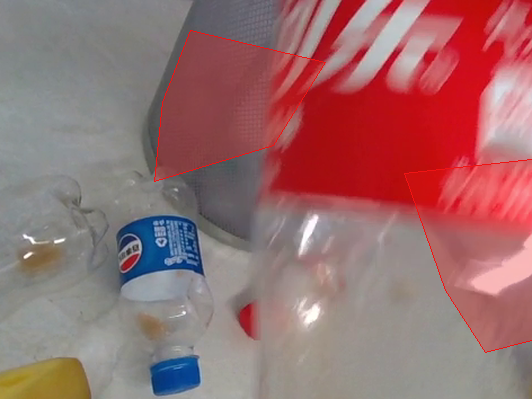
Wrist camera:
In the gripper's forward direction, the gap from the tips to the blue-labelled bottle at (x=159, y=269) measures 17.5 centimetres.
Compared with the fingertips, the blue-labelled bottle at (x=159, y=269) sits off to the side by 9.5 centimetres left.
